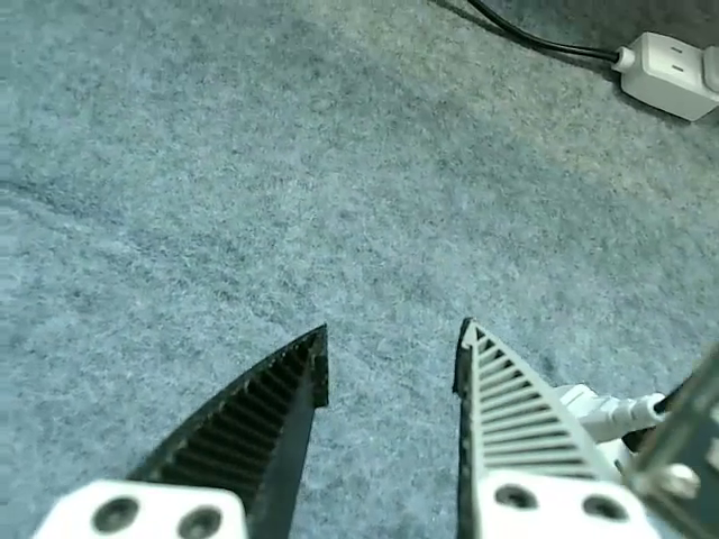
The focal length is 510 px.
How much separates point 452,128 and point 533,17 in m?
0.097

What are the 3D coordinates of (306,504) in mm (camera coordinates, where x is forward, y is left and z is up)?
(165, 17, -75)

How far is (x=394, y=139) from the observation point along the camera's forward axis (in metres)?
0.216

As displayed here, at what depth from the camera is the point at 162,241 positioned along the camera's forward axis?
7.03 inches

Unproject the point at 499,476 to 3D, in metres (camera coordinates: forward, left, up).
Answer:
(0.079, -0.022, -0.032)

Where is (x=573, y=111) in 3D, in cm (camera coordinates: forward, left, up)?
(24.8, -10.5, 7.8)

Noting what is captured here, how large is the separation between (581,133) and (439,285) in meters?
0.114

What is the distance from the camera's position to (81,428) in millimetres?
155

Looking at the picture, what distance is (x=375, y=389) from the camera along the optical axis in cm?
18.0

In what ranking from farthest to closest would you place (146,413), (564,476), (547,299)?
(547,299)
(146,413)
(564,476)

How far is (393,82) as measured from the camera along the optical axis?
22.6 centimetres

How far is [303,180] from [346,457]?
0.342 feet

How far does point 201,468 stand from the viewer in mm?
85

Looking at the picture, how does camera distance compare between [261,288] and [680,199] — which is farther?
[680,199]

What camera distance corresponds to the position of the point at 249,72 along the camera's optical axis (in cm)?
21.1

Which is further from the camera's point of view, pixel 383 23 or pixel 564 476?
pixel 383 23

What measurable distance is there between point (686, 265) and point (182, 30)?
245mm

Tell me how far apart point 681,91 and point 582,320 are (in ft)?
0.436

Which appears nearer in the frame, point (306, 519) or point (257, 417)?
point (257, 417)

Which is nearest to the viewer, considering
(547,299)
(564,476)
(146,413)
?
(564,476)

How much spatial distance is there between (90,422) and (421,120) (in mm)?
171

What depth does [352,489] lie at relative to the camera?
0.555 ft

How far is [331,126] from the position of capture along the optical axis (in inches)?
8.31
